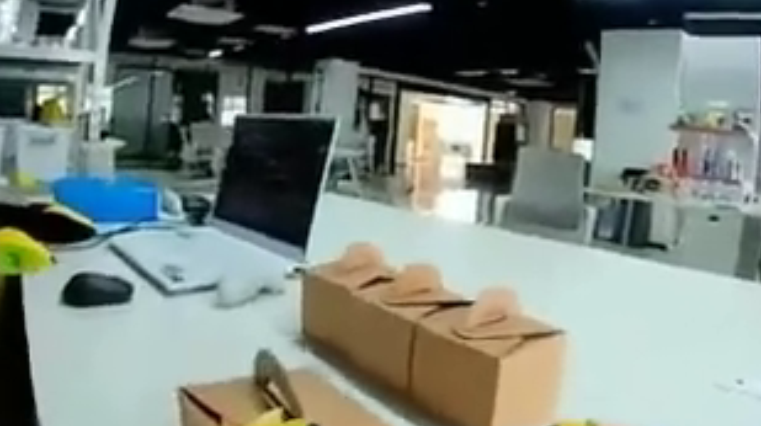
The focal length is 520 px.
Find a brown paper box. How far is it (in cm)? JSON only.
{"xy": [333, 286], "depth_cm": 52.5}
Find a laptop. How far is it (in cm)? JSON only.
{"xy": [279, 156], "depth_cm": 91.5}
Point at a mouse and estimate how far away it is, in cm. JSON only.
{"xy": [87, 291], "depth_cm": 53.5}
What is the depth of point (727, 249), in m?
2.816
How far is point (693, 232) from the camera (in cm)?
294.5
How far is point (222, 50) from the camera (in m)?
5.528
